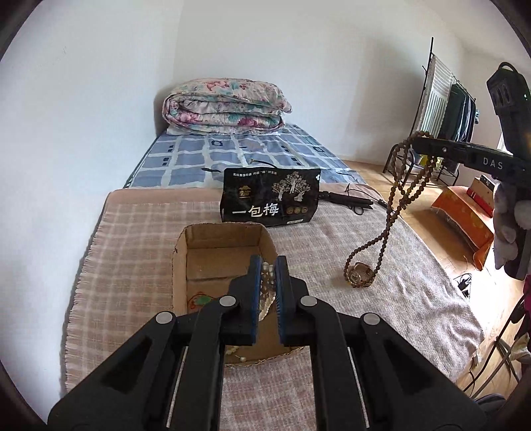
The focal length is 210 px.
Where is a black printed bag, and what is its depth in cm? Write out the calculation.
Pixel: (269, 196)
Opposite edges: (269, 226), (270, 167)
Apparent size = sqrt((270 - 269)^2 + (226 - 167)^2) = 59 px
Physical size ≈ 14.1 cm
Distance from the camera = focal length * physical size / apparent size = 210 * 14.1 / 59 = 50.2 cm
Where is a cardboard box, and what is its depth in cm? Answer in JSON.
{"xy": [211, 253], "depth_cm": 40.2}
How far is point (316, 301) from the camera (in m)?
0.08
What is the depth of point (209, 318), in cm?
6.8
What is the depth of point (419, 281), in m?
0.40
